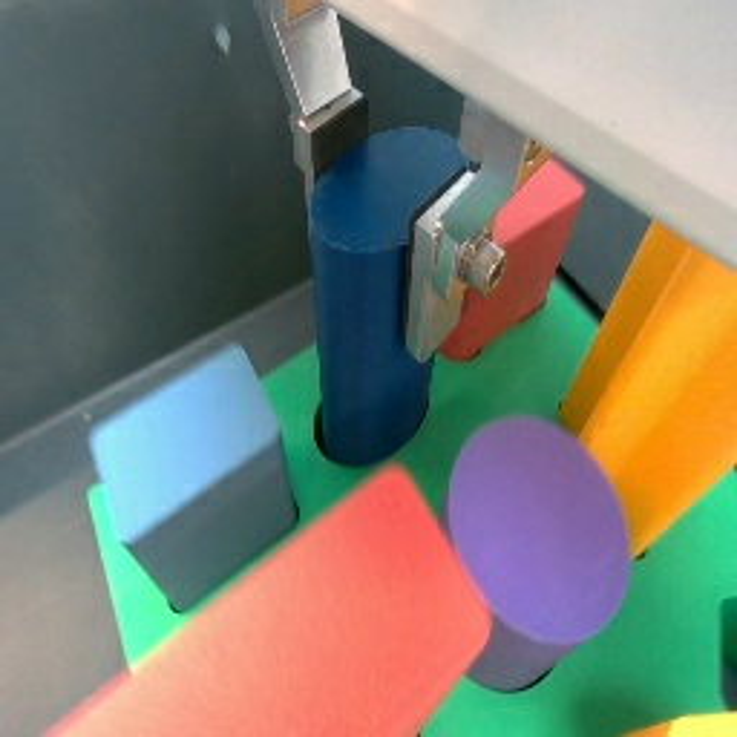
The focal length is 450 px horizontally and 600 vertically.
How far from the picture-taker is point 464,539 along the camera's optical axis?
0.394ft

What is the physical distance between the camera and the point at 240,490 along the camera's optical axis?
0.138m

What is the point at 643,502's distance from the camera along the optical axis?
0.157m

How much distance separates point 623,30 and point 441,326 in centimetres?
7.7

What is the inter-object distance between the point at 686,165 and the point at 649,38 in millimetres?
14

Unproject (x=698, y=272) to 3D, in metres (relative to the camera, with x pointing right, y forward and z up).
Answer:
(0.081, 0.107, 0.017)

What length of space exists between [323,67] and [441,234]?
51mm

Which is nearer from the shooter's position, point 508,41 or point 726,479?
point 508,41

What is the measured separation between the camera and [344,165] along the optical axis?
132mm

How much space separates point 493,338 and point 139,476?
6.24 inches

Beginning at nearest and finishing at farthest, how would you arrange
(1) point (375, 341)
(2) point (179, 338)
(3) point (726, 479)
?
(1) point (375, 341) → (3) point (726, 479) → (2) point (179, 338)

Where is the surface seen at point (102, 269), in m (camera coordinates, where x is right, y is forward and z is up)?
(-0.136, 0.234, 0.039)

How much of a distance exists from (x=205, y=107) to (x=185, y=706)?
22.9cm

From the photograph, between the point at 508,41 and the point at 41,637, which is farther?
the point at 41,637

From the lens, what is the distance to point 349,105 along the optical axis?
0.419ft

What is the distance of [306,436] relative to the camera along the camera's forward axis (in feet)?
0.628

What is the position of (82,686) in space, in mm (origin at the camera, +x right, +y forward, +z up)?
(-119, 190, -102)

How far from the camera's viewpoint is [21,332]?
22.6cm

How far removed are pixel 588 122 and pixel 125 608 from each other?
176mm

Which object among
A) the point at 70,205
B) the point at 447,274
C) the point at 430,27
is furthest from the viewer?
the point at 70,205

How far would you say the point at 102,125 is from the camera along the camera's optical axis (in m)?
0.211

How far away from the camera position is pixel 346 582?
0.208 ft

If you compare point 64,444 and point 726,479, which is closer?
point 726,479
